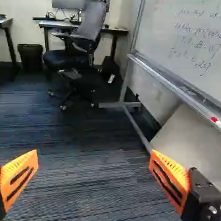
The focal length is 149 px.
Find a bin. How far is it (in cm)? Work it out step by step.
Location: (31, 58)
Opposite edges: (30, 44), (30, 72)
Size in the image = 72 - 44 = 28 px
Actual size ≈ 46.0 cm
Distance = focal length × actual size / size in the image = 149 × 46.0 / 28 = 244.8 cm
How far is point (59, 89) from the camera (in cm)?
220.3
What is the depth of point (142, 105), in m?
1.848
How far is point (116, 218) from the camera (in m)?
0.936
